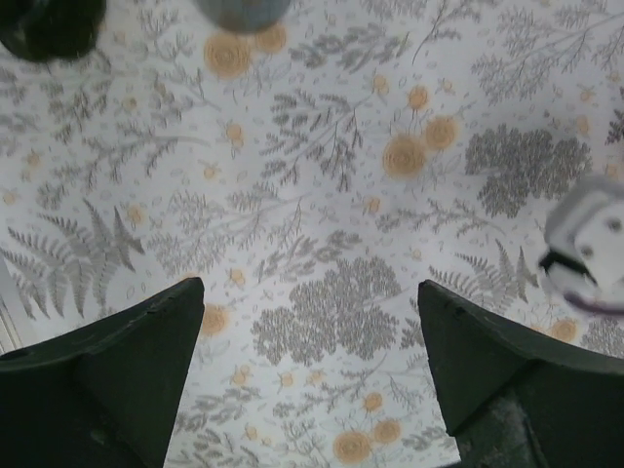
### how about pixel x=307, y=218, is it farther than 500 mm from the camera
no

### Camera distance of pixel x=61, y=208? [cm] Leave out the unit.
33.8

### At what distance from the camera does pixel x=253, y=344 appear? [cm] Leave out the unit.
37.2

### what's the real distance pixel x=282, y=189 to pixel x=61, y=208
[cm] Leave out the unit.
19.8

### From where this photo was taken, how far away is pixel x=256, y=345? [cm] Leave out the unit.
37.3

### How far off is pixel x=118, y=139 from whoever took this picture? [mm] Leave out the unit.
332

